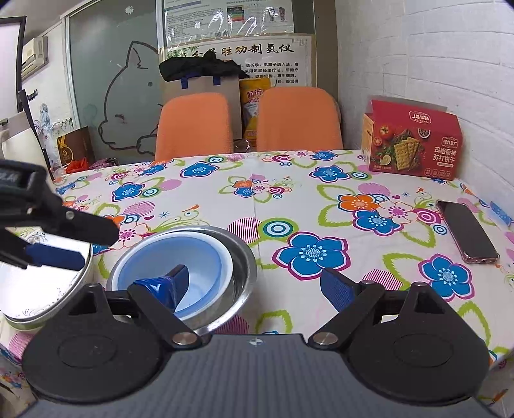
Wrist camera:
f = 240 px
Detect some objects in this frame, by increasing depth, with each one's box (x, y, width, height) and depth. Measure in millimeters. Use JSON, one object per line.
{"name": "stainless steel bowl", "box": [106, 226, 151, 110], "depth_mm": 201}
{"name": "blue plastic bowl", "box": [111, 231, 122, 90], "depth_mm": 231}
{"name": "cardboard box", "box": [361, 98, 102, 82], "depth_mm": 413}
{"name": "orange chair", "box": [155, 93, 78, 68], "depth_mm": 965}
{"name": "orange chair", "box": [257, 86, 86, 65], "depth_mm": 969}
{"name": "framed poster", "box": [157, 0, 137, 47], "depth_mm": 1075}
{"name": "black cloth", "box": [159, 51, 91, 30], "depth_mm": 1099}
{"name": "cardboard box", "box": [162, 76, 81, 64], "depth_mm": 1159}
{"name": "framed poster", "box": [163, 34, 153, 52], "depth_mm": 1213}
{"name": "yellow snack bag", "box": [239, 78, 32, 71], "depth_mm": 1253}
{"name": "cardboard box", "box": [57, 127, 39, 38], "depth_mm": 1334}

